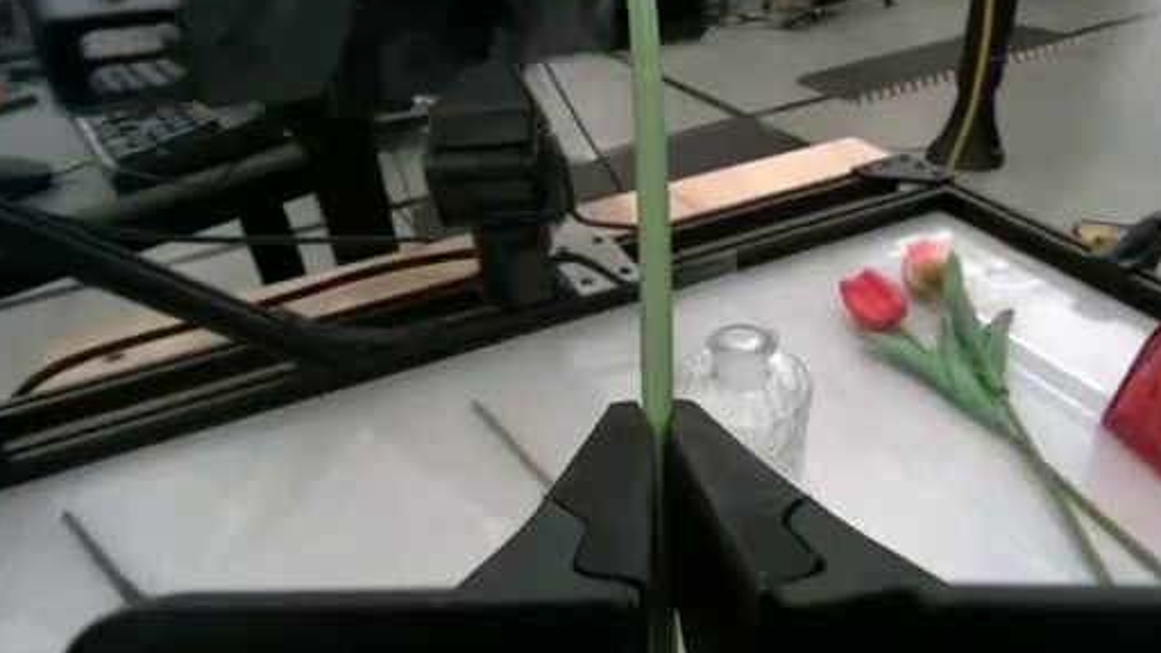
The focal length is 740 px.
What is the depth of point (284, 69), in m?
0.179
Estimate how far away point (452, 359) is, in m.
0.508
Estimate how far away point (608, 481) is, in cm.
7.7
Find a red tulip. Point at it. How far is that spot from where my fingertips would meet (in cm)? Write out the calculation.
Where the fingertips would meet: pixel (654, 436), depth ≈ 10.9 cm
Red tulip: pixel (874, 298), depth ≈ 48.3 cm
Forward = object depth − fingertip depth = 48.3 − 10.9 = 37.4 cm
Right of the fingertips ≈ 18.1 cm
Down from the fingertips ≈ -2.7 cm
Distance = √(forward² + right² + down²) = √(37.4² + 18.1² + (-2.7)²) = 41.6 cm
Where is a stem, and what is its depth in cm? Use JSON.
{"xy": [1039, 465], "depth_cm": 37.5}
